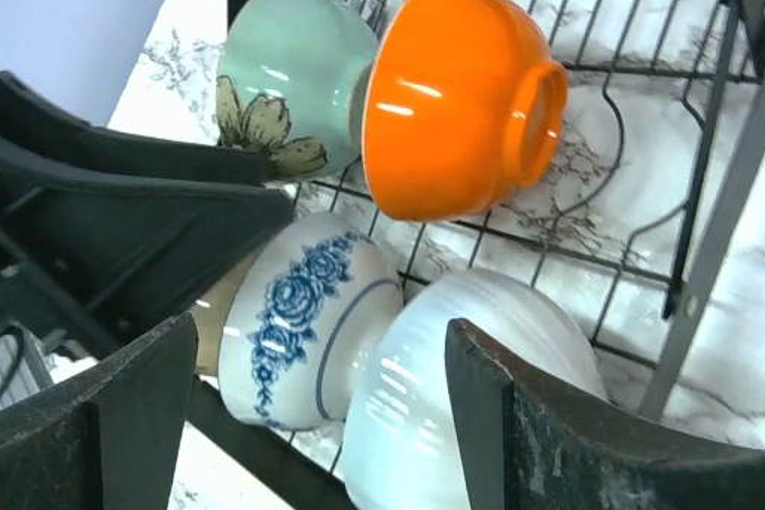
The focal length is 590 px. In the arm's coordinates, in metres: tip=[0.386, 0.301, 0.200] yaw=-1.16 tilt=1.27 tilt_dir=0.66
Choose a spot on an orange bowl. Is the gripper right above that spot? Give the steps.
Orange bowl: at (465, 101)
Where the gripper would land: (561, 382)
Offset right in the image ≈ 0.012 m (measured in the arm's xy plane; from this camera angle, the point appears left of the landing spot)
Offset up in the image ≈ 0.101 m
Image right, in the arm's axes = (cos(yaw), sin(yaw)) = (cos(-1.16), sin(-1.16)) = (0.399, -0.917)
Image up, in the arm's axes = (-sin(yaw), cos(yaw)) = (0.917, 0.399)
Move = offset right × image right + offset up × image up = 0.012 × (0.399, -0.917) + 0.101 × (0.917, 0.399) = (0.097, 0.029) m
Goal = tip + move = (0.386, 0.301) + (0.097, 0.029) = (0.483, 0.330) m
Length of the move = √(0.097² + 0.029²) = 0.101 m
Lined up (within 0.02 m)? 0.101 ≥ 0.02, so no
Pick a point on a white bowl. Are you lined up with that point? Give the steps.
White bowl: at (320, 296)
Where the gripper would land: (561, 382)
Offset right in the image ≈ -0.065 m
Offset up in the image ≈ 0.035 m
Image right, in the arm's axes = (cos(yaw), sin(yaw)) = (cos(-1.16), sin(-1.16)) = (0.399, -0.917)
Image up, in the arm's axes = (-sin(yaw), cos(yaw)) = (0.917, 0.399)
Move = offset right × image right + offset up × image up = -0.065 × (0.399, -0.917) + 0.035 × (0.917, 0.399) = (0.006, 0.074) m
Goal = tip + move = (0.386, 0.301) + (0.006, 0.074) = (0.392, 0.375) m
Length of the move = √(0.006² + 0.074²) = 0.074 m
Lined up (within 0.02 m)? 0.074 ≥ 0.02, so no
